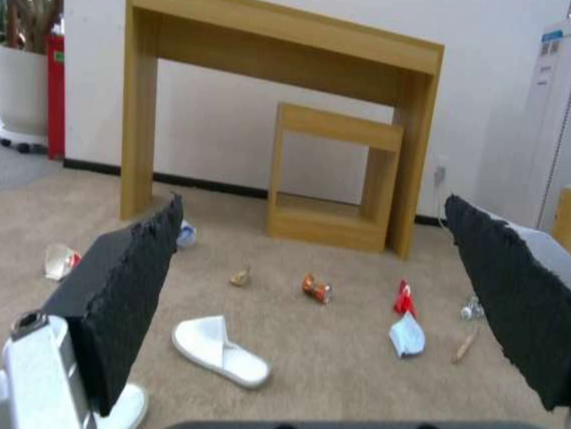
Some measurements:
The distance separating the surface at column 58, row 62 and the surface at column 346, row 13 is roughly 5.8 feet.
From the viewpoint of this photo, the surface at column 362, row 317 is 3.5 feet away.
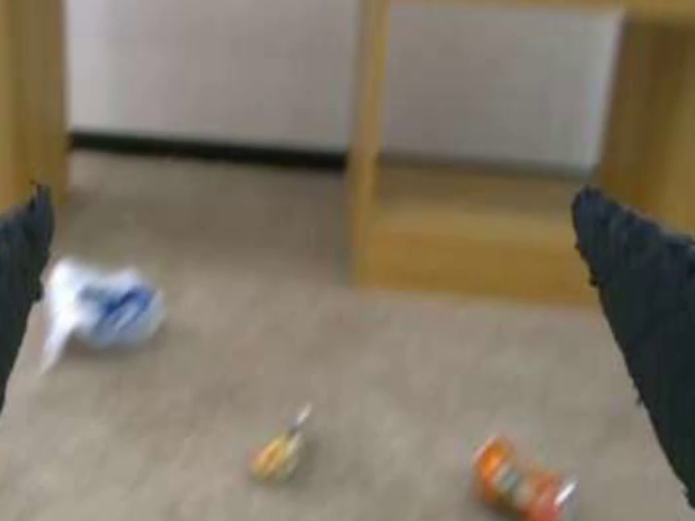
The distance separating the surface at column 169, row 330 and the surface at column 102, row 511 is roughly 1.1 feet.
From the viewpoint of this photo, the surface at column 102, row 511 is 2.1 feet away.
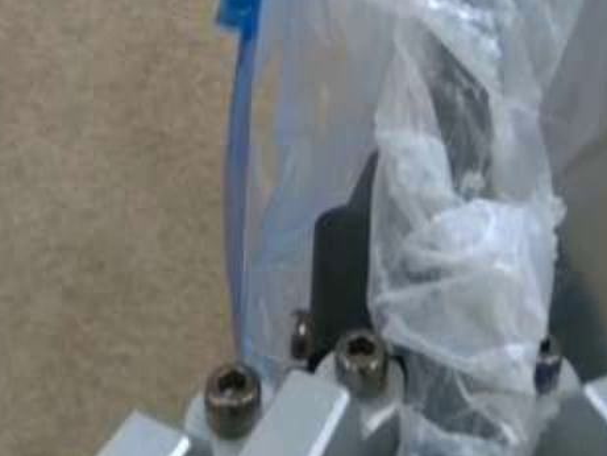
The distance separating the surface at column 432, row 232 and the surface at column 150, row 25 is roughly 1.5 feet.
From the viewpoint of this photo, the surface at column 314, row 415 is 0.3 feet away.
